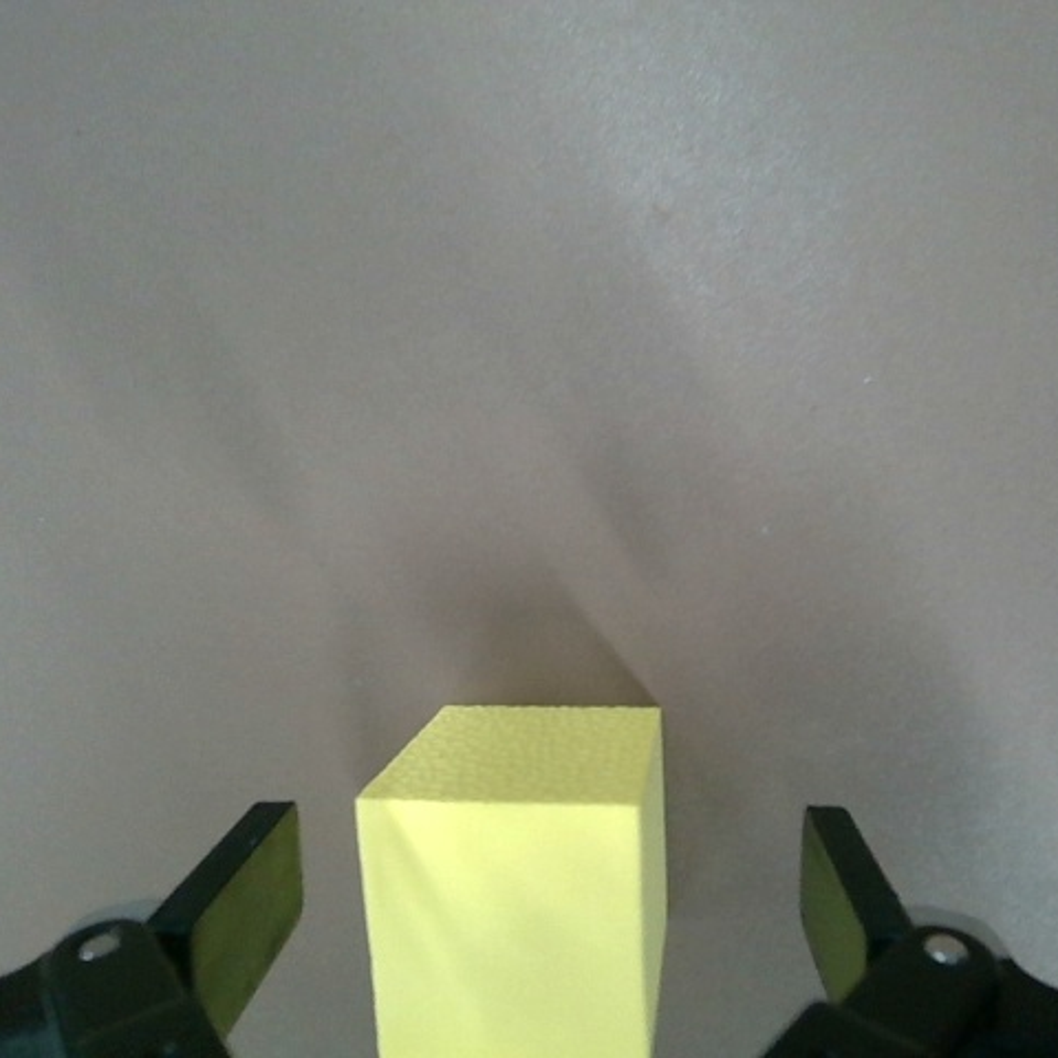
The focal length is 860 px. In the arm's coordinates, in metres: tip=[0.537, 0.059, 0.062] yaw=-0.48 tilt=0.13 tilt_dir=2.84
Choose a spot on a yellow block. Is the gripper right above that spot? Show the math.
Yellow block: at (512, 832)
Spot straight below the gripper: (558, 841)
Offset right in the picture ≈ -0.010 m
Offset up in the picture ≈ 0.002 m
Picture right, in the arm's axes = (cos(yaw), sin(yaw)) = (cos(-0.48), sin(-0.48)) = (0.887, -0.462)
Picture up, in the arm's axes = (-sin(yaw), cos(yaw)) = (0.462, 0.887)
Move = offset right * picture right + offset up * picture up = -0.010 * (0.887, -0.462) + 0.002 * (0.462, 0.887) = (-0.008, 0.006) m
Goal = tip + move = (0.537, 0.059) + (-0.008, 0.006) = (0.529, 0.065) m
Distance to move = sqrt((-0.008)^2 + 0.006^2) = 0.010 m
Lined up (within 0.02 m)? 0.010 < 0.02, so yes
